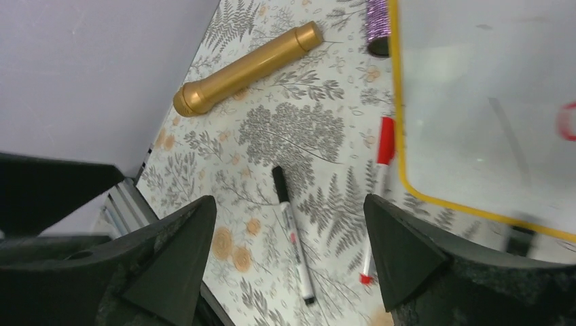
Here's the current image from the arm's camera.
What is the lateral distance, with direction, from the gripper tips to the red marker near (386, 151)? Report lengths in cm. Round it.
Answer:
8 to the right
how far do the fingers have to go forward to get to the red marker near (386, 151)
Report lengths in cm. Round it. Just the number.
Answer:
9
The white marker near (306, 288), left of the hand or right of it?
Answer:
right
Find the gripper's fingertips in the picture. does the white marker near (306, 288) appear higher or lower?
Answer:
lower
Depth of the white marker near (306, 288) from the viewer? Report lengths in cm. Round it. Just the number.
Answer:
27
